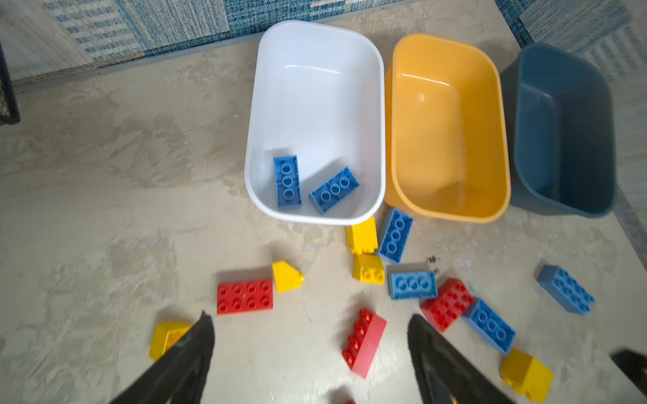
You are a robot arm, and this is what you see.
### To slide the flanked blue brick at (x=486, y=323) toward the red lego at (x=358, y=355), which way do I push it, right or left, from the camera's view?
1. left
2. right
1. left

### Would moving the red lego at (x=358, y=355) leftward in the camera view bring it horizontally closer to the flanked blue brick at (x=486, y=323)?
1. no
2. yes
1. no

